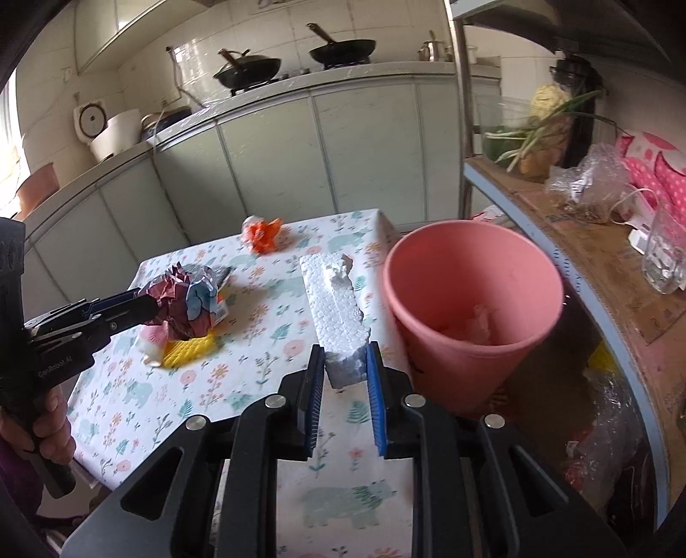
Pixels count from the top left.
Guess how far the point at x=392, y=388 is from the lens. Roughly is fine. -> Around 9 cm.
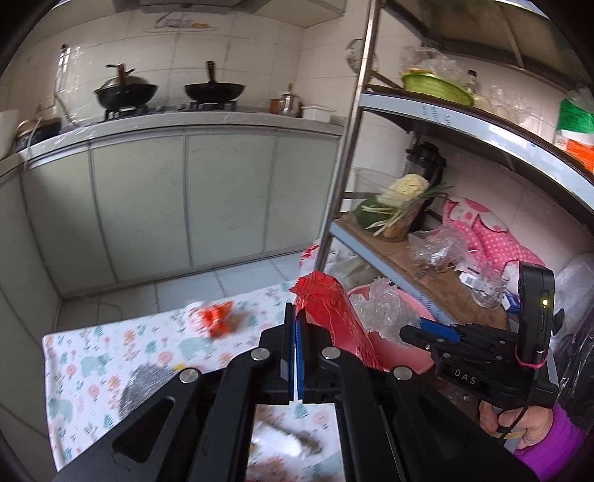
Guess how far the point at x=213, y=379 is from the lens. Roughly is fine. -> Around 7 cm.
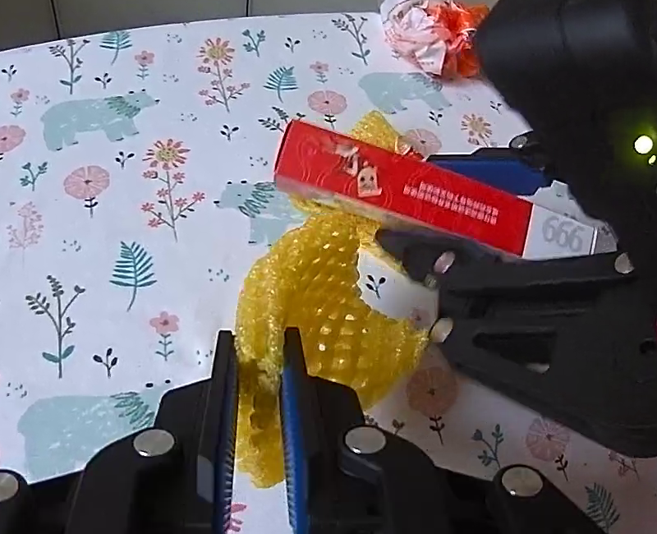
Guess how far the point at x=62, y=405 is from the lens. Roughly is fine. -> Around 17 cm.
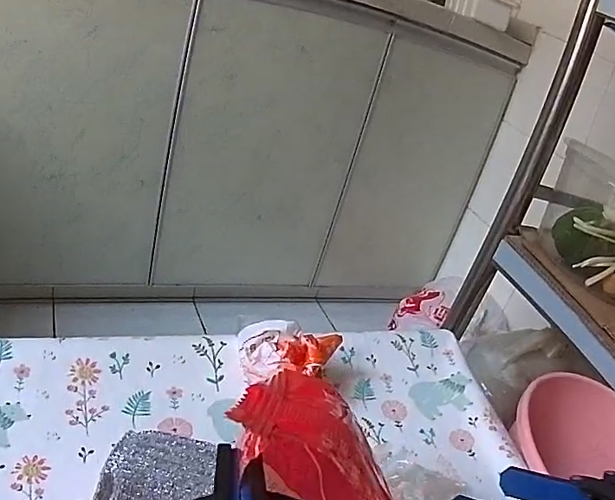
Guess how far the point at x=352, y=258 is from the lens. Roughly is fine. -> Around 132 cm.
